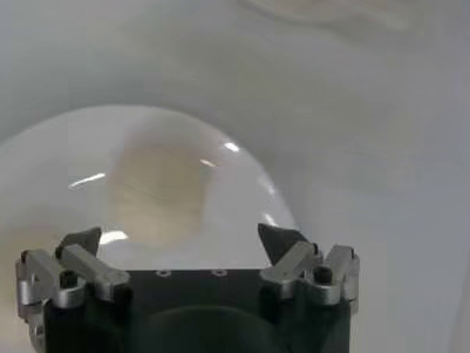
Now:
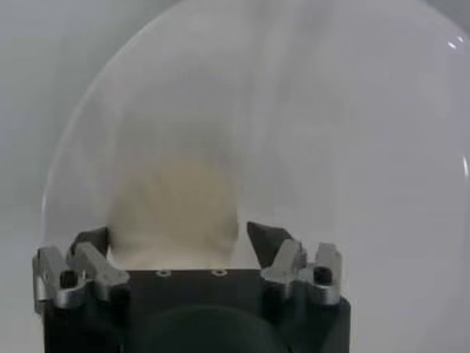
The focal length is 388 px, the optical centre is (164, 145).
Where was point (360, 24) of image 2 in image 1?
[187, 145]
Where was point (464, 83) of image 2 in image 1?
[259, 196]
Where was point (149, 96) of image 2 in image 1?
[18, 181]
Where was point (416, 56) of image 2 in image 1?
[227, 173]
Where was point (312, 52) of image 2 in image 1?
[151, 160]
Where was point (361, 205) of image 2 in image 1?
hidden
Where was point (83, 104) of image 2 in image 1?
out of view
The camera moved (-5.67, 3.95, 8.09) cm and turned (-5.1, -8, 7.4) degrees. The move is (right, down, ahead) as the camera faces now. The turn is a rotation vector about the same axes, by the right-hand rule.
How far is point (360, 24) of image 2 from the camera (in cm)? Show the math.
Match in image 1: (187, 145)
Lens distortion: small
Corrected for the turn = (187, 145) rotated by (5.1, 8, -7.4) degrees = (240, 104)
Disparity in x = 240 − 360 = -120 px
Pixels from centre = 240 − 164 = 76 px
Depth = (focal length × move right − pixels from centre × move ahead) ÷ disparity = (388 × (-5.67) − 76 × 8.09) ÷ (-120) = (-2199.96 − 614.84) ÷ (-120) = -2814.8 ÷ (-120) = 23.5 cm
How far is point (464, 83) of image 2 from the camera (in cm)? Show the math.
Match in image 1: (259, 196)
Lens distortion: small
Corrected for the turn = (259, 196) rotated by (5.1, 8, -7.4) degrees = (322, 146)
Disparity in x = 322 − 464 = -142 px
Pixels from centre = 322 − 164 = 158 px
Depth = (focal length × move right − pixels from centre × move ahead) ÷ disparity = (388 × (-5.67) − 158 × 8.09) ÷ (-142) = (-2199.96 − 1278.22) ÷ (-142) = -3478.18 ÷ (-142) = 24.5 cm
